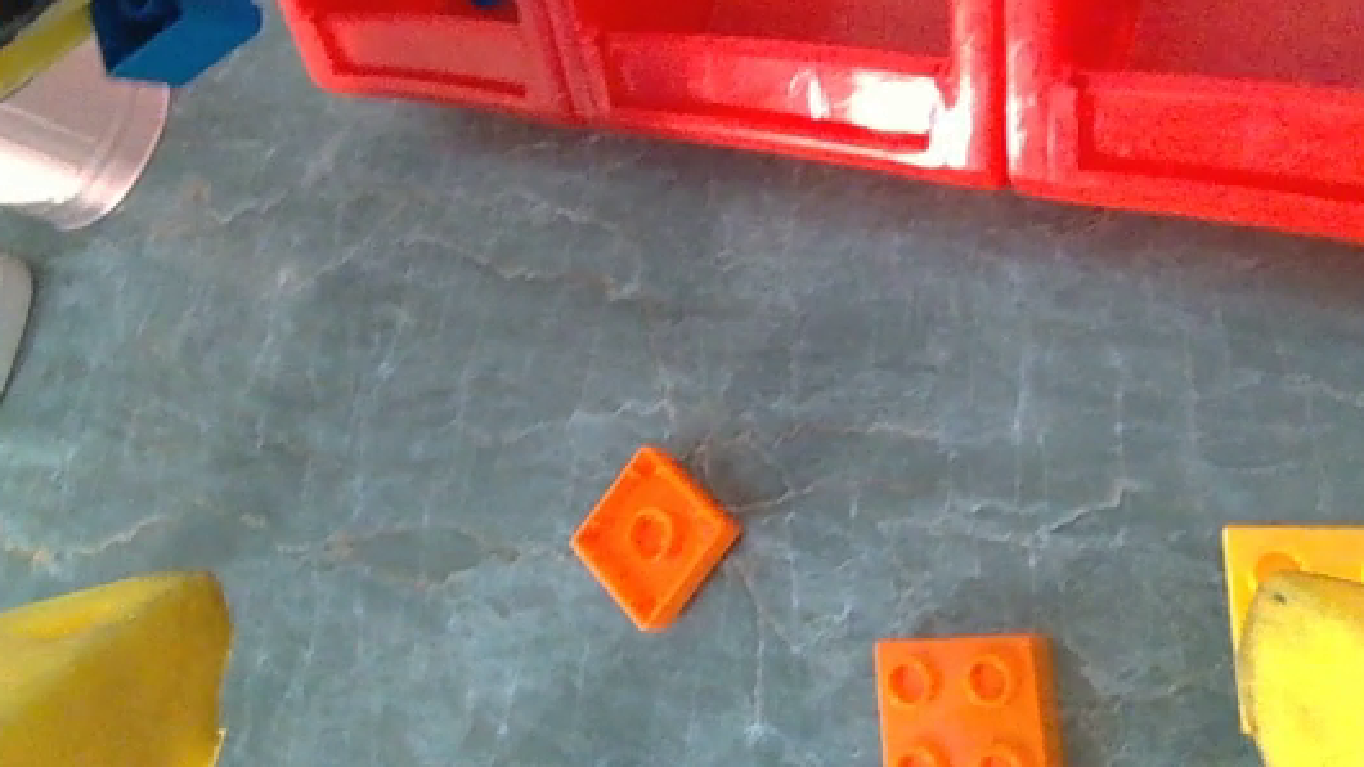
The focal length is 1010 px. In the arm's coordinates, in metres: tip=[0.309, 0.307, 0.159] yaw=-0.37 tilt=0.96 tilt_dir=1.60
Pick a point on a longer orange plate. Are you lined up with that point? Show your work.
Longer orange plate: pixel (974, 747)
Spot straight below the gripper: (1057, 645)
Offset right in the picture ≈ -0.015 m
Offset up in the picture ≈ -0.019 m
Picture right, in the arm's axes = (cos(yaw), sin(yaw)) = (cos(-0.37), sin(-0.37)) = (0.932, -0.362)
Picture up, in the arm's axes = (-sin(yaw), cos(yaw)) = (0.362, 0.932)
Move = offset right · picture right + offset up · picture up = -0.015 · (0.932, -0.362) + (-0.019) · (0.362, 0.932) = (-0.021, -0.012) m
Goal = tip + move = (0.309, 0.307) + (-0.021, -0.012) = (0.288, 0.295) m
Distance to move = √((-0.021)² + (-0.012)²) = 0.024 m
Lined up (within 0.02 m)? 0.024 ≥ 0.02, so no
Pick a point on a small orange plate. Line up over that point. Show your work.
Small orange plate: pixel (654, 536)
Spot straight below the gripper: (1057, 645)
Offset right in the picture ≈ -0.094 m
Offset up in the picture ≈ 0.026 m
Picture right, in the arm's axes = (cos(yaw), sin(yaw)) = (cos(-0.37), sin(-0.37)) = (0.932, -0.362)
Picture up, in the arm's axes = (-sin(yaw), cos(yaw)) = (0.362, 0.932)
Move = offset right · picture right + offset up · picture up = -0.094 · (0.932, -0.362) + 0.026 · (0.362, 0.932) = (-0.078, 0.058) m
Goal = tip + move = (0.309, 0.307) + (-0.078, 0.058) = (0.231, 0.365) m
Distance to move = √((-0.078)² + 0.058²) = 0.097 m
Already lined up (within 0.02 m)? 0.097 ≥ 0.02, so no
